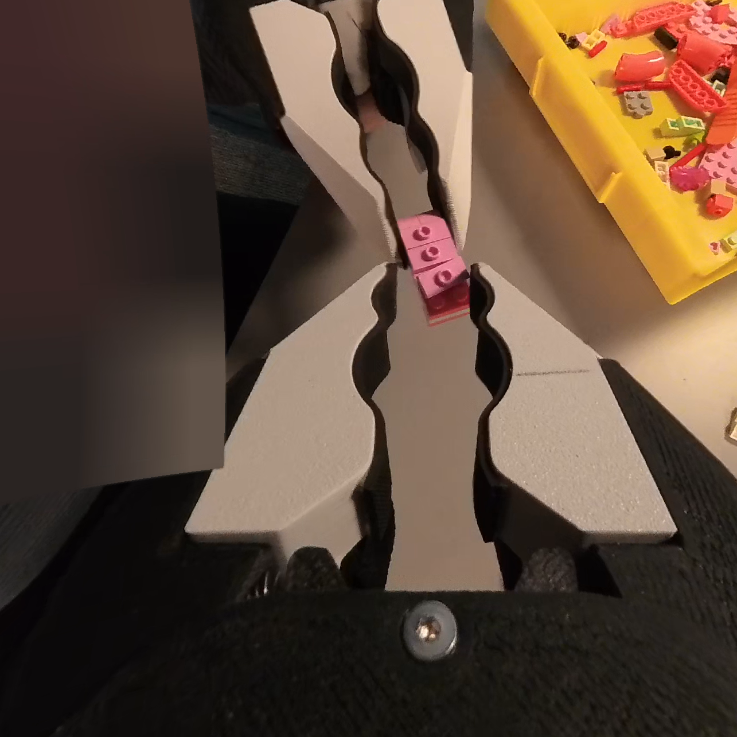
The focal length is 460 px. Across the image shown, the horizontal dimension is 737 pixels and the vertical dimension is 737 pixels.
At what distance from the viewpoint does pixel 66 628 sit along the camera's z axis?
0.064m

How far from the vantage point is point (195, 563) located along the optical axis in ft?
0.224

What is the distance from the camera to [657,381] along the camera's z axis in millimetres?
212

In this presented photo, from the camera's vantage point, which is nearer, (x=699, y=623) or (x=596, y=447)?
(x=699, y=623)

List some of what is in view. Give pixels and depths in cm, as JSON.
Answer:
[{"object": "assembly", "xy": [432, 254], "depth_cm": 14.9}]

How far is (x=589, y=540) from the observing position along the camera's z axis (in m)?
0.063

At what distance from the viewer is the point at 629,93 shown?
24.4cm

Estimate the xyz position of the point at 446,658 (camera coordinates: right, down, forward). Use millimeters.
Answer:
(9, 30, 52)

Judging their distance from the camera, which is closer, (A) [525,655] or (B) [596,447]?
(A) [525,655]

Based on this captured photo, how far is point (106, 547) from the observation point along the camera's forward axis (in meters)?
0.072

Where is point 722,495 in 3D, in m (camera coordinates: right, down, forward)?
(0.053, 0.018, 0.064)

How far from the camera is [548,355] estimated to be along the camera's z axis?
0.092m

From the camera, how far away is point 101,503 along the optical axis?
314mm

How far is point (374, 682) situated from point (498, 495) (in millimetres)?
30

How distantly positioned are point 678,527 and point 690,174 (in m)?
0.251

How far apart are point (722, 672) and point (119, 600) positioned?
69mm

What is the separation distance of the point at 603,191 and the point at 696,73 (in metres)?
0.151
